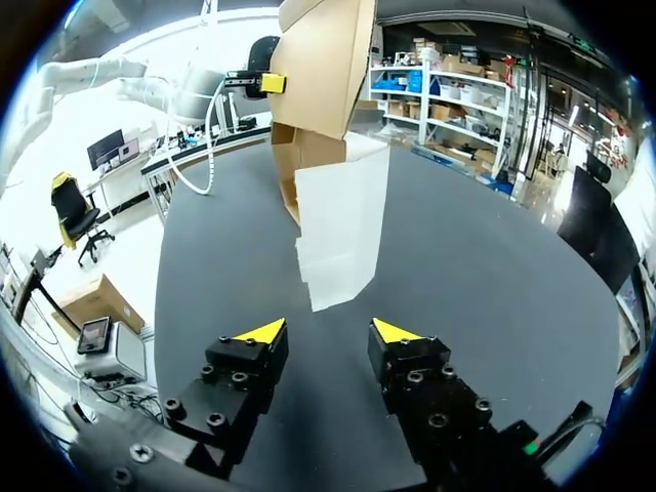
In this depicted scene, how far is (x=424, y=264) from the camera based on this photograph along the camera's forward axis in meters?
0.236

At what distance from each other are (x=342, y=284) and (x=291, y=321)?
58 millimetres

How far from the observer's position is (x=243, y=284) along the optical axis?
22.0 centimetres

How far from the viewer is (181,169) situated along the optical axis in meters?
1.175

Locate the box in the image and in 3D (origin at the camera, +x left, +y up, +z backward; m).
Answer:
[323, 62], at (0.005, 0.142, -0.122)

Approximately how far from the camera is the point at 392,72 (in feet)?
8.164

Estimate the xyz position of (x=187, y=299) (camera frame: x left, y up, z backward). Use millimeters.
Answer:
(161, -60, -199)

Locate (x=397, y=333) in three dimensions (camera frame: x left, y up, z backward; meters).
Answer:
(-0.032, -0.041, -0.093)

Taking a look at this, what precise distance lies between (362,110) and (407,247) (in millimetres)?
2250

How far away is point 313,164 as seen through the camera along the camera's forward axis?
28.2 cm

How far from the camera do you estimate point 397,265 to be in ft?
0.779

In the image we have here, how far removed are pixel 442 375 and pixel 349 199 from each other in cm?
11.2

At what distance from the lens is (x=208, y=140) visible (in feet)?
1.083

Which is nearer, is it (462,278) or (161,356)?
(161,356)

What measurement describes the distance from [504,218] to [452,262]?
22.1cm

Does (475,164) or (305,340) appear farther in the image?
(475,164)

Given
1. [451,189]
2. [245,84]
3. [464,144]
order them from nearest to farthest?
[245,84] → [451,189] → [464,144]

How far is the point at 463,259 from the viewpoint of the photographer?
24.0cm
